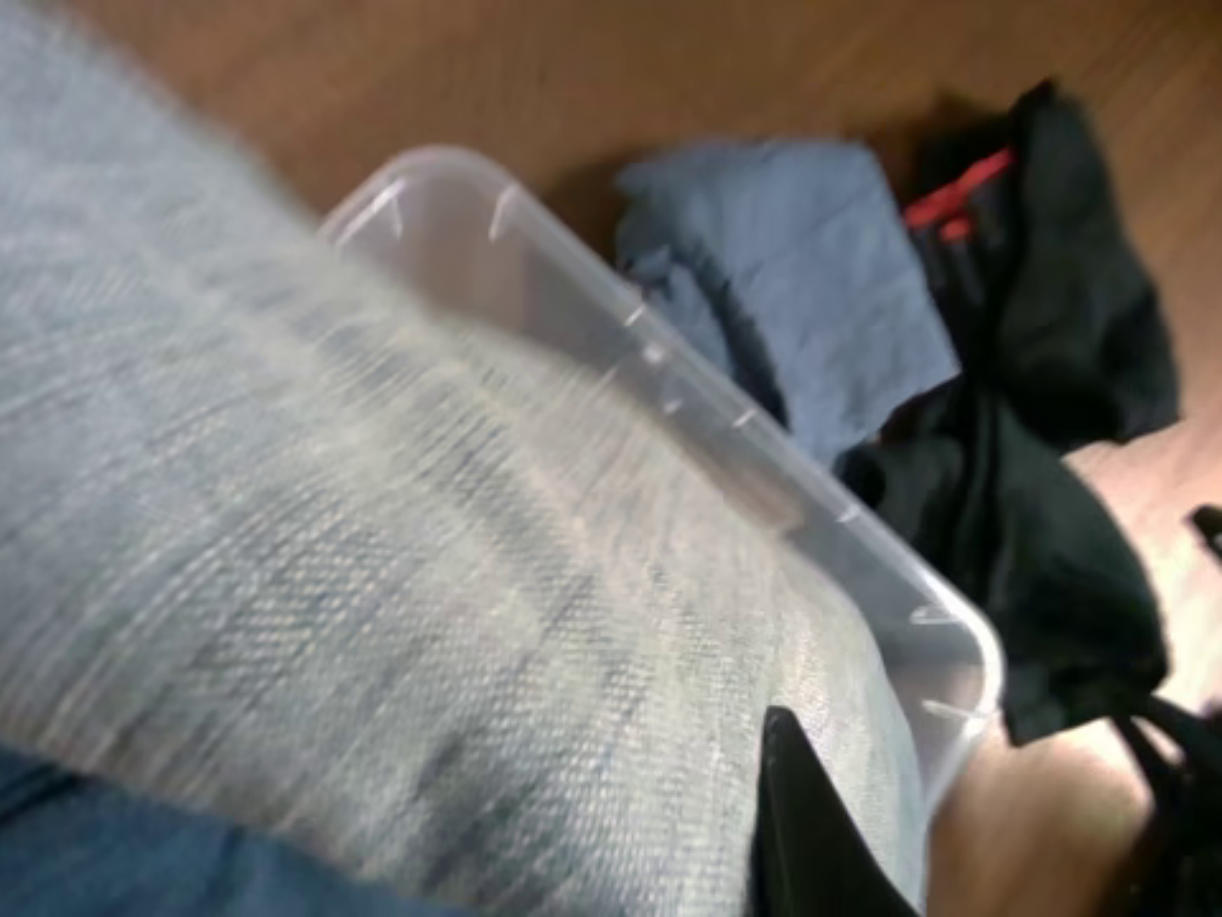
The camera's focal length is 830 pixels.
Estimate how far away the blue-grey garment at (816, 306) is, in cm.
39.4
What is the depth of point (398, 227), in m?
0.267
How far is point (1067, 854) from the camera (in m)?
0.450
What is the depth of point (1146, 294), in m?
0.467
